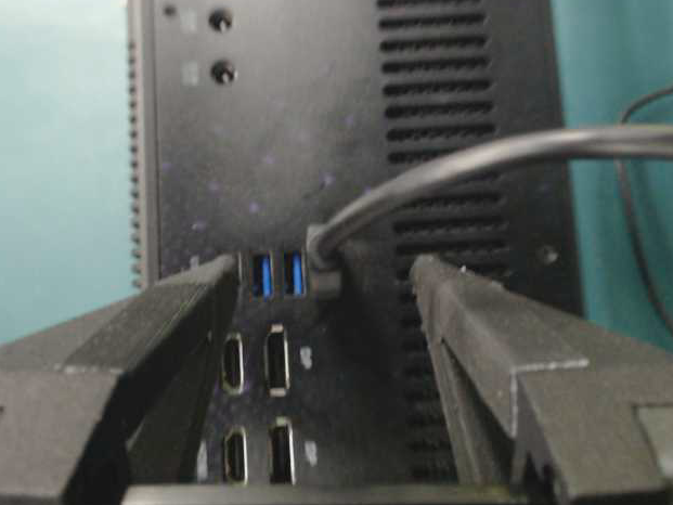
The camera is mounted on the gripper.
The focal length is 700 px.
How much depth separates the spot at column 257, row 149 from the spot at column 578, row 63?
~202 mm
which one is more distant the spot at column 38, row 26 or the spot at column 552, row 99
The spot at column 38, row 26
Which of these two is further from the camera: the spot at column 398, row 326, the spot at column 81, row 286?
The spot at column 81, row 286
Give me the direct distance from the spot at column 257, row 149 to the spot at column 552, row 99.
~80 mm
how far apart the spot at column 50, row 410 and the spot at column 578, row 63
~371 mm
